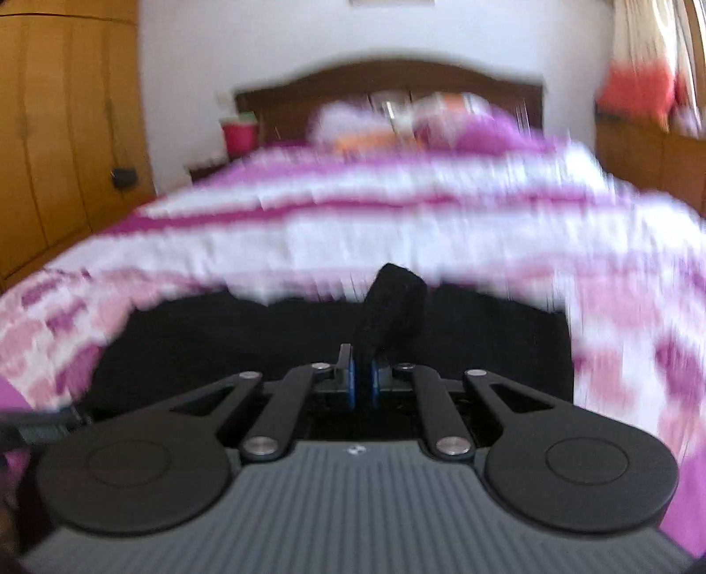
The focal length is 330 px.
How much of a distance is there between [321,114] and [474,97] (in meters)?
1.01

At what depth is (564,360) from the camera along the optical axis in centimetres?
21.4

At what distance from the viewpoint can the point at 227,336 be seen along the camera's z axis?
0.29m

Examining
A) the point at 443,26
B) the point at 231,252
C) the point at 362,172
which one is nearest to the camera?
the point at 231,252

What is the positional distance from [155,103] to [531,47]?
2.90 m

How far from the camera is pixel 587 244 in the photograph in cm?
38.1

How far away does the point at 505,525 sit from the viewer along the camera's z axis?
0.03 m

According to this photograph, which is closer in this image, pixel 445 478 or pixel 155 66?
pixel 445 478

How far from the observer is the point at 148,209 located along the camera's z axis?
90.7cm

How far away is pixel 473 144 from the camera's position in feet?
3.26

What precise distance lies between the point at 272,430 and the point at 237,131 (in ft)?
7.32

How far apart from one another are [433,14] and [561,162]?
166.6 centimetres

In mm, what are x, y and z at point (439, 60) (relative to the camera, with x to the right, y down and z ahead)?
(535, -1386, 1779)

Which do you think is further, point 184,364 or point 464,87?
point 464,87

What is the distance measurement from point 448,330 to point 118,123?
107.41 inches

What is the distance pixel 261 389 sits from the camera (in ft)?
0.27

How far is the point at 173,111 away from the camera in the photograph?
2.09 meters

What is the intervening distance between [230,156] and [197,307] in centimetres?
193.4

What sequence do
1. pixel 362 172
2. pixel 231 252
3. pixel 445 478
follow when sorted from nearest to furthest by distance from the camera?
1. pixel 445 478
2. pixel 231 252
3. pixel 362 172

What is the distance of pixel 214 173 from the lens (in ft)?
6.27

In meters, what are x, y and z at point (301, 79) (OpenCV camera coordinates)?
(-0.377, -1.282, 1.901)

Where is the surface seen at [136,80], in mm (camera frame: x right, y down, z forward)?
(-1839, -1591, 1904)

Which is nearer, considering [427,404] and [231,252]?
[427,404]
